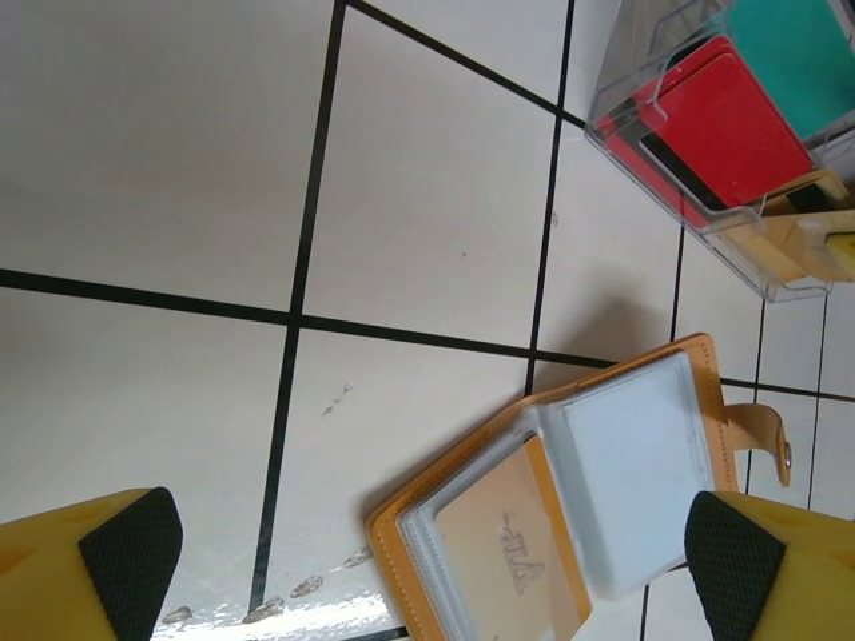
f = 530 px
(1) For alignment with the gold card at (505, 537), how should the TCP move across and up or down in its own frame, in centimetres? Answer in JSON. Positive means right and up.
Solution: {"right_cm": 2.7, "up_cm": -8.0}
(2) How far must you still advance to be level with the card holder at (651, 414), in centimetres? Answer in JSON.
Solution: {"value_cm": 10.3}
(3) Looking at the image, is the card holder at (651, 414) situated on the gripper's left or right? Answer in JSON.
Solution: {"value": "right"}
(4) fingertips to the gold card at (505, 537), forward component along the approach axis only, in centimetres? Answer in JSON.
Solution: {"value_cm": 6.6}
